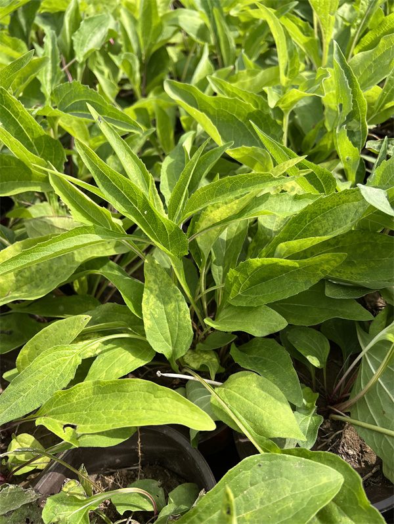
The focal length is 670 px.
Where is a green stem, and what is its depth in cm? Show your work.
Location: (225, 408)
Edge pixels: (186, 367), (263, 452)
Span in pixels = √((263 - 186)² + (452 - 367)²) = 115 px
Real span ≈ 7.9 cm
Distance = focal length · real span / span in pixels = 670 · 7.9 / 115 = 46.0 cm
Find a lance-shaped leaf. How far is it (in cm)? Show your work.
Location: (121, 407)
Edge pixels: (43, 406), (209, 416)
Span in pixels = √((209 - 43)² + (416 - 406)²) = 166 px
Real span ≈ 11.5 cm
Distance = focal length · real span / span in pixels = 670 · 11.5 / 166 = 46.4 cm
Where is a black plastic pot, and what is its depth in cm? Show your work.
Location: (127, 456)
Edge pixels: (38, 477), (199, 453)
Span in pixels = √((199 - 38)² + (477 - 453)²) = 163 px
Real span ≈ 12.8 cm
Distance = focal length · real span / span in pixels = 670 · 12.8 / 163 = 52.6 cm
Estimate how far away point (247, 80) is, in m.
0.661
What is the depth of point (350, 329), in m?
0.559
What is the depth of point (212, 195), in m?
0.498
